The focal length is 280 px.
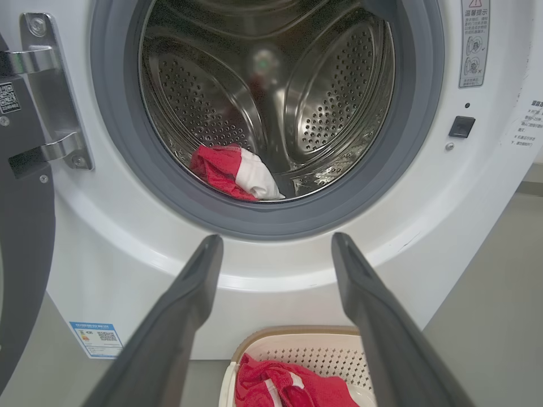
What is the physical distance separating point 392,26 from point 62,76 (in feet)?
1.033

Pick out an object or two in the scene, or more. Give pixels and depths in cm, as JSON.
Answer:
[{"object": "door hinge", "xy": [44, 96], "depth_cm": 25.0}]

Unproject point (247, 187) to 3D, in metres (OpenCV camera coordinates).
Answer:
(-0.035, -0.022, 0.411)

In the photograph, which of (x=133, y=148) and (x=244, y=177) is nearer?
(x=133, y=148)

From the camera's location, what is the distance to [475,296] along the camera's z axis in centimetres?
72.7

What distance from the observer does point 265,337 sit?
17.17 inches

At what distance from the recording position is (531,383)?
52.5 centimetres

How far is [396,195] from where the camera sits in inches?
13.64

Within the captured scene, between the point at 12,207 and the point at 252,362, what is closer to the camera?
the point at 12,207

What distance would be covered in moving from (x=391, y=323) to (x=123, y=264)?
0.377m

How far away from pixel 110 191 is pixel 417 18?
0.363 meters

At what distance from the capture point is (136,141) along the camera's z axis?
300 mm

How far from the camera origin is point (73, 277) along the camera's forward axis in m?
0.376

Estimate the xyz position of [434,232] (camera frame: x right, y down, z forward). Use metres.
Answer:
(0.213, 0.038, 0.353)

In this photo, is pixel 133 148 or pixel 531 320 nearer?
pixel 133 148

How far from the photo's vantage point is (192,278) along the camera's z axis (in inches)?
3.34

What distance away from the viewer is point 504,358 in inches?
22.60

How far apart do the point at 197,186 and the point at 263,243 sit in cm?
12.1
